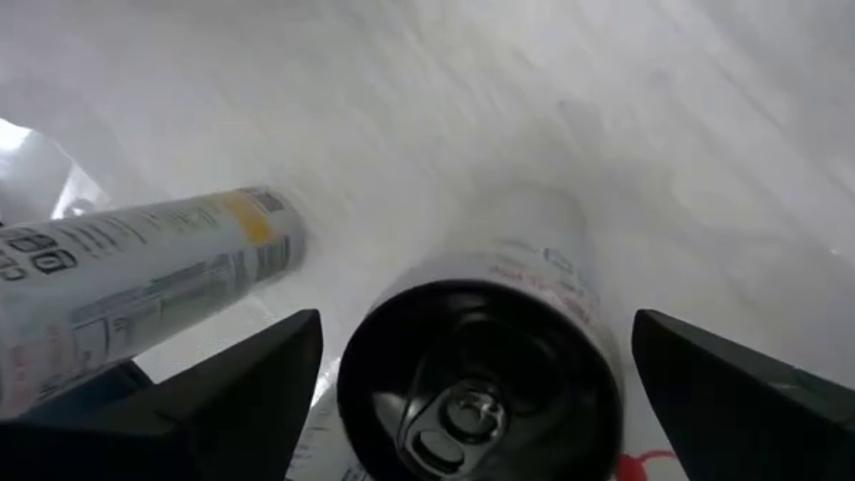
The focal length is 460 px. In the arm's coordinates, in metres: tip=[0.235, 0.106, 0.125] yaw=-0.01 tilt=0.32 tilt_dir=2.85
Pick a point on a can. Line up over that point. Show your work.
Can: pixel (109, 277)
Spot straight below the gripper: (486, 330)
Offset right in the image ≈ -0.132 m
Offset up in the image ≈ -0.002 m
Image right, in the arm's axes = (cos(yaw), sin(yaw)) = (cos(-0.01), sin(-0.01)) = (1.000, -0.010)
Image up, in the arm's axes = (-sin(yaw), cos(yaw)) = (0.010, 1.000)
Move = offset right × image right + offset up × image up = -0.132 × (1.000, -0.010) + (-0.002) × (0.010, 1.000) = (-0.132, -0.001) m
Goal = tip + move = (0.235, 0.106) + (-0.132, -0.001) = (0.103, 0.105) m
Distance to move = √((-0.132)² + (-0.001)²) = 0.132 m
Lined up before moving (within 0.02 m)? 0.132 ≥ 0.02, so no
